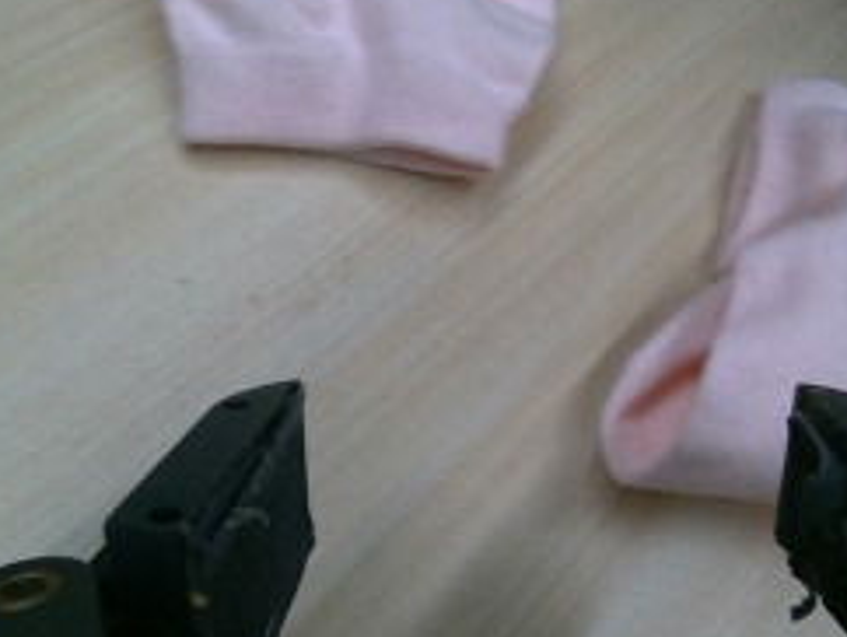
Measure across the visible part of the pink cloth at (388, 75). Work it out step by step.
True span ≈ 7.1 cm
Edge pixels: (180, 75), (537, 75)
Span in pixels = 537 - 180 = 357 px
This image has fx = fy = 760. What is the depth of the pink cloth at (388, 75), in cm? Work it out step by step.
Depth = focal length * true span / span in pixels = 760 * 7.1 / 357 = 15.1 cm
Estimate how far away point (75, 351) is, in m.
0.129
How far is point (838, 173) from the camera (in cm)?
16.4
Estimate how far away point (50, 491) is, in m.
0.119
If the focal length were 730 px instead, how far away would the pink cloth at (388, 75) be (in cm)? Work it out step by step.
Depth = focal length * true span / span in pixels = 730 * 7.1 / 357 = 14.5 cm
